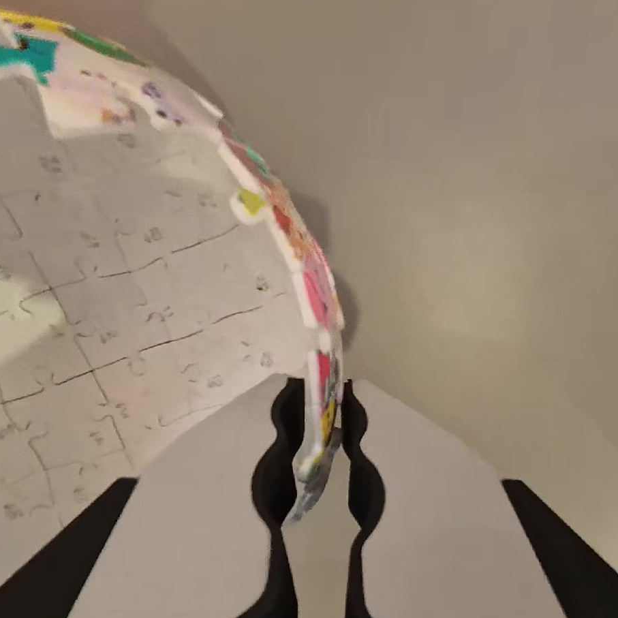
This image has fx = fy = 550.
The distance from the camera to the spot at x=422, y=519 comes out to 3 inches.
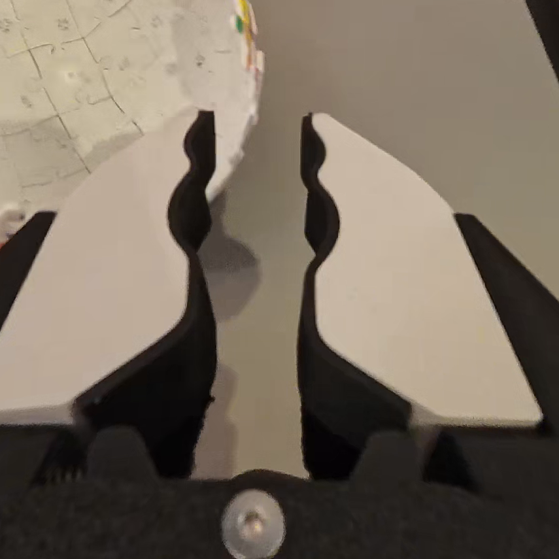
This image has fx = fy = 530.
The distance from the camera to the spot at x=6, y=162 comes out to 6 inches.
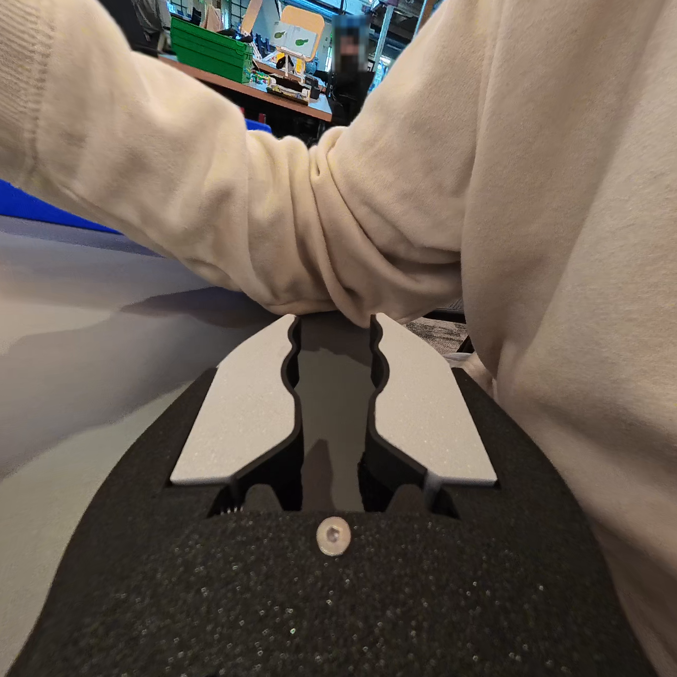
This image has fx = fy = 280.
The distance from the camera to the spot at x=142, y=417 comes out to 7 inches.
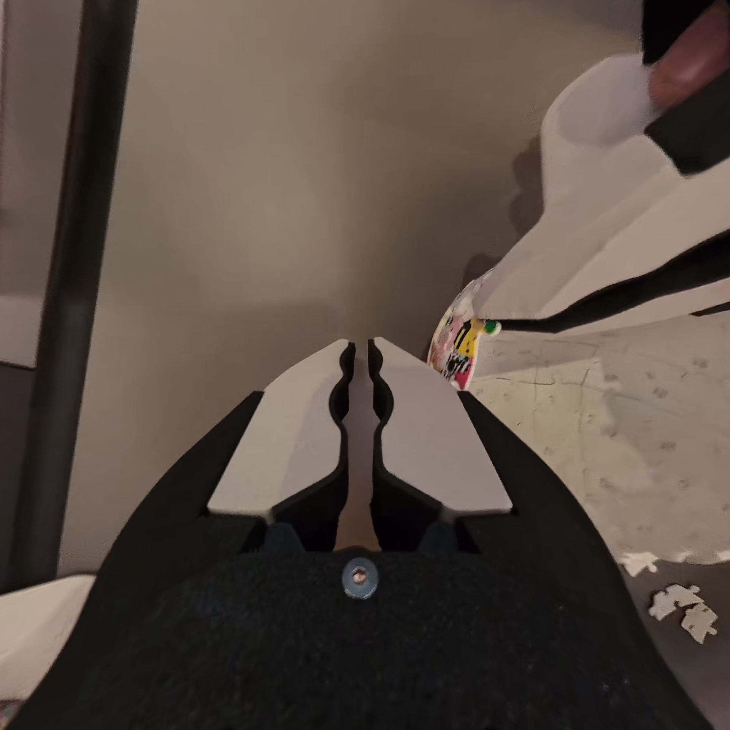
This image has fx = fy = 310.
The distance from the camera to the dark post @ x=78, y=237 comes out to 6 inches.
